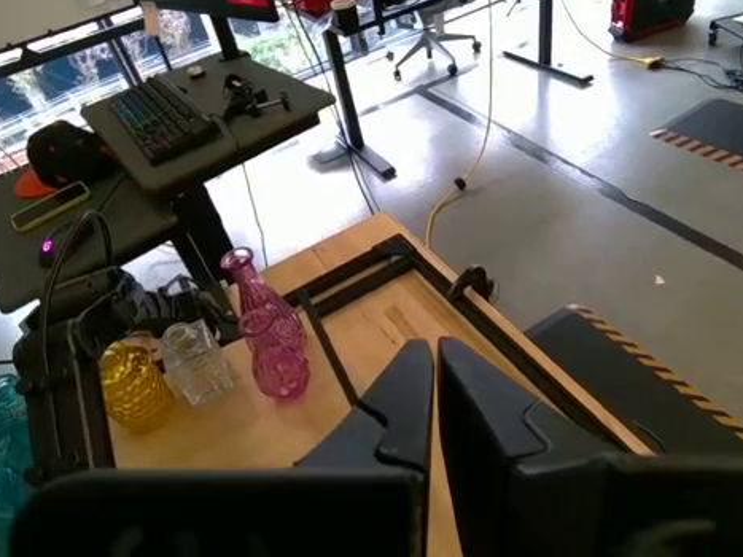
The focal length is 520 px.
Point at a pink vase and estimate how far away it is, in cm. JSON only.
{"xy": [268, 327], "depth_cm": 50.2}
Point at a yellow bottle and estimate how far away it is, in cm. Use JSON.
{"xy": [137, 392], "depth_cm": 54.0}
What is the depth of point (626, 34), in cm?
342.7
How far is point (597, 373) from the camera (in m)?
1.599
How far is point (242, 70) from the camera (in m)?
1.321
